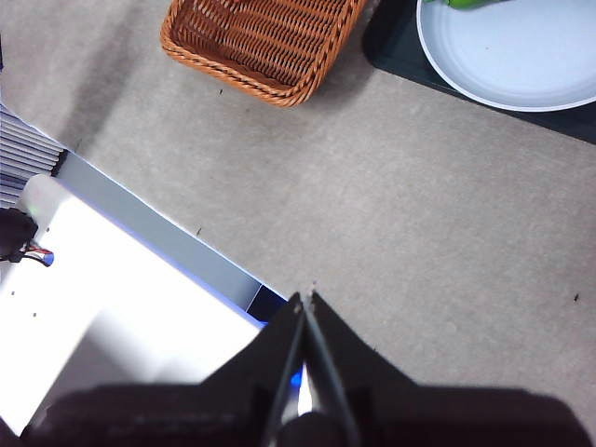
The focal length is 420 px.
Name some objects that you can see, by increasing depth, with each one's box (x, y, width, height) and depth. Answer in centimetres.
- white plate: [417, 0, 179, 112]; 36.0 cm
- black tray: [363, 0, 233, 143]; 40.2 cm
- brown wicker basket: [160, 0, 206, 106]; 43.8 cm

